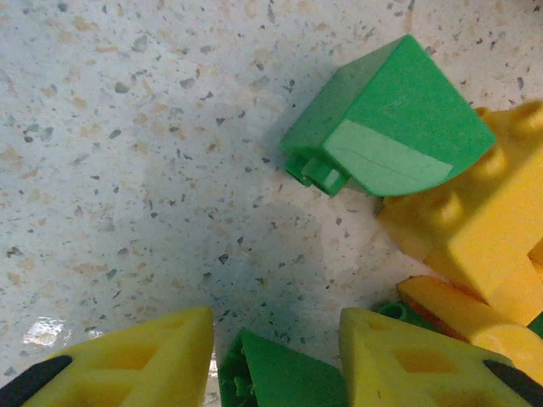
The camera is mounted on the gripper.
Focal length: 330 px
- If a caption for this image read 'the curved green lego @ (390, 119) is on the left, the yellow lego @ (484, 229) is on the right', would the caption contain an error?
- No.
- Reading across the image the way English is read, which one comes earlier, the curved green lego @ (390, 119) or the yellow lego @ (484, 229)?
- The curved green lego.
